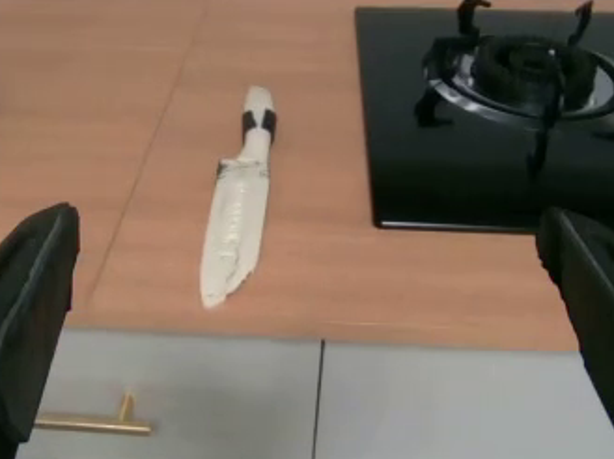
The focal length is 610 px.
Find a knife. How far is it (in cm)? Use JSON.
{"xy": [243, 174], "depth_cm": 48.3}
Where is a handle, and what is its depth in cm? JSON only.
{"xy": [53, 422], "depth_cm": 50.3}
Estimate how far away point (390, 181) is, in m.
0.492
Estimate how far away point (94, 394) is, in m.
0.477
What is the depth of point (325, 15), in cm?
75.9
